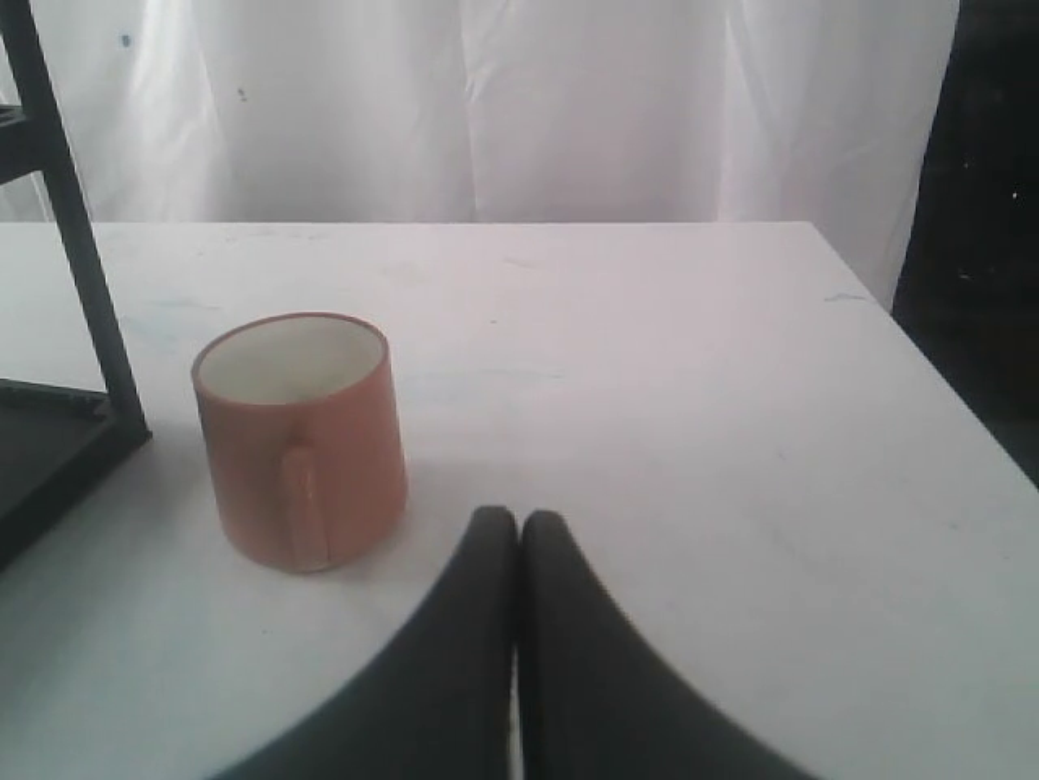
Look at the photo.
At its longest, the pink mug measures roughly 11.8cm.
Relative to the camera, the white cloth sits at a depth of 76.1cm.
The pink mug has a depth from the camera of 32.0cm.
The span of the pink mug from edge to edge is 7.9cm.
